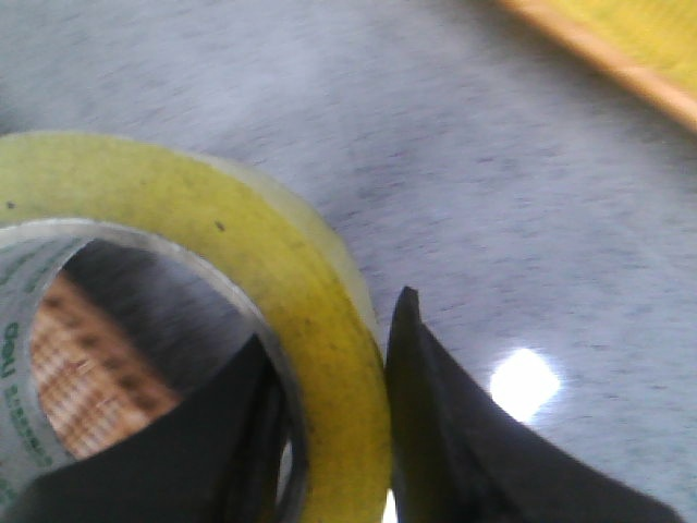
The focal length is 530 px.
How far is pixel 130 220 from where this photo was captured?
88 mm

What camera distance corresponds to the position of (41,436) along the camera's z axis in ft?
0.440

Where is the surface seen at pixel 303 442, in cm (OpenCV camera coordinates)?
(-0.8, 3.6, 9.5)

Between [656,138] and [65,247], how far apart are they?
255 millimetres

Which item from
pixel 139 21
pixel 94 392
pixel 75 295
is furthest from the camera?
pixel 139 21

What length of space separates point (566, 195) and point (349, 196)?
0.105 m

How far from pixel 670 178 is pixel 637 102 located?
0.040 metres

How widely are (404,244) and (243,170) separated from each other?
0.565 feet

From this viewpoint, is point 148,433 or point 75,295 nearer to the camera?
point 148,433

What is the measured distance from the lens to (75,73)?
296 millimetres

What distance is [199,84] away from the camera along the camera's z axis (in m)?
0.288

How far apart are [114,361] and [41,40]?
0.197 meters

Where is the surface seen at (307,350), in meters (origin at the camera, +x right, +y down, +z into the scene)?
(-0.007, 0.020, 0.093)

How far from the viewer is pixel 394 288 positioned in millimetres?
259

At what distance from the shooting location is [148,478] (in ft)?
0.206

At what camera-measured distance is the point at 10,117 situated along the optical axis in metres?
0.296

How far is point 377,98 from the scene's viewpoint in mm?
276

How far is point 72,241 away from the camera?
122 mm

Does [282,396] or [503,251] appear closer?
[282,396]

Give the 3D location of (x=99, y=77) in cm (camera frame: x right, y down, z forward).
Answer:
(-13.7, -8.7, 29.5)

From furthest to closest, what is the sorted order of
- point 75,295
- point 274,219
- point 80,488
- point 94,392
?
point 94,392, point 75,295, point 274,219, point 80,488

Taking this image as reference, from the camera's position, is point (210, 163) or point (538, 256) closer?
point (210, 163)

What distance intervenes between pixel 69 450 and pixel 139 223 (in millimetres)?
87
